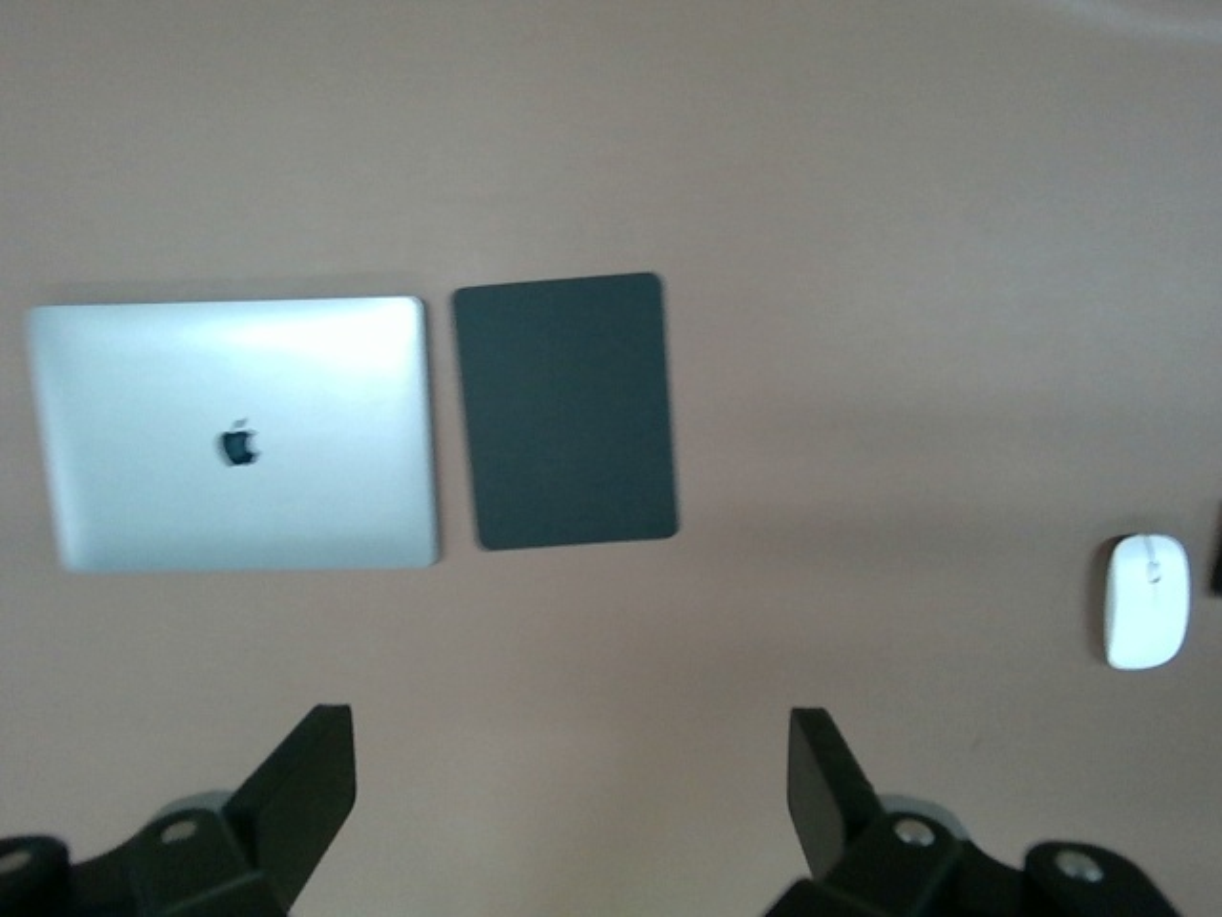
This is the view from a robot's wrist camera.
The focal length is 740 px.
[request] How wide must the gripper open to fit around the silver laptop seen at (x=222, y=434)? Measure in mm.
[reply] 211
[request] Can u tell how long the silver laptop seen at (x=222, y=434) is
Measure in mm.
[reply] 312
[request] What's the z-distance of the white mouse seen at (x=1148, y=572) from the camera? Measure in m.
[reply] 0.577
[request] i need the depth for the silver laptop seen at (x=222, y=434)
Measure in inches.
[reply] 22.8
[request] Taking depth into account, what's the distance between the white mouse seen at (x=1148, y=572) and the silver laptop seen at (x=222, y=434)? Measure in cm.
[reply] 73.7
